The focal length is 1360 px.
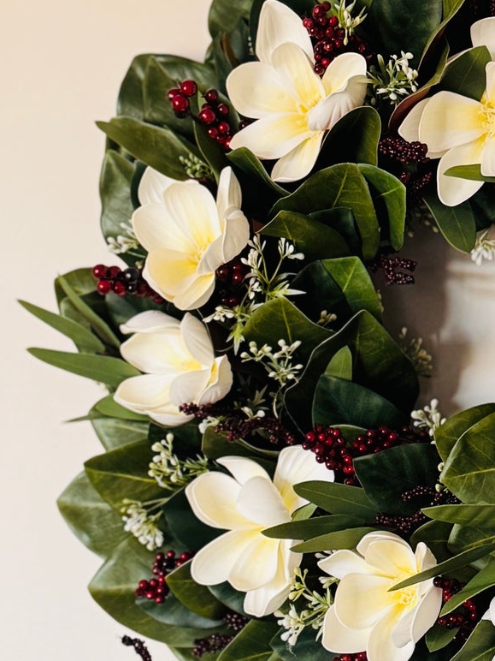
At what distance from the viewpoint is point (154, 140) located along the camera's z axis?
89cm

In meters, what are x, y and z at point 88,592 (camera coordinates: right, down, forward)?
(-0.12, 0.20, 1.02)

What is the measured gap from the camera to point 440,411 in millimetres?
875

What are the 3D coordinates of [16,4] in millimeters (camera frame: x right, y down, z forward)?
(-176, -249, 1049)

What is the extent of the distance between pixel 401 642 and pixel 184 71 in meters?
0.41

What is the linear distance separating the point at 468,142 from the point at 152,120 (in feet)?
0.83

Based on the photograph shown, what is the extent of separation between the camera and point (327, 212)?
2.75 ft

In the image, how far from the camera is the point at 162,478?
91 cm

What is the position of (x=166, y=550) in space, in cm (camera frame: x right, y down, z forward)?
(-5, 15, 91)

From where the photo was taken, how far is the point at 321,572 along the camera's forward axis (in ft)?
2.79

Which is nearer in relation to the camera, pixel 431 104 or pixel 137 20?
pixel 431 104

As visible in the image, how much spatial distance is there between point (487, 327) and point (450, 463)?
12 cm

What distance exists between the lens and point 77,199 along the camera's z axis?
1.03 metres

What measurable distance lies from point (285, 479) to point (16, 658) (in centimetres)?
34

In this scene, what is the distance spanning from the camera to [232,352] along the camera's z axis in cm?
87

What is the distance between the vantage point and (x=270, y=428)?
0.87 meters

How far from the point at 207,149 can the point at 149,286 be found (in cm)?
10

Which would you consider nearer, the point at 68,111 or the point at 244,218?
the point at 244,218

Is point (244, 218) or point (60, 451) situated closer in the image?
point (244, 218)

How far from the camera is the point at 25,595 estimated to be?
106cm

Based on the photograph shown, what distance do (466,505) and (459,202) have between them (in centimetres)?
17
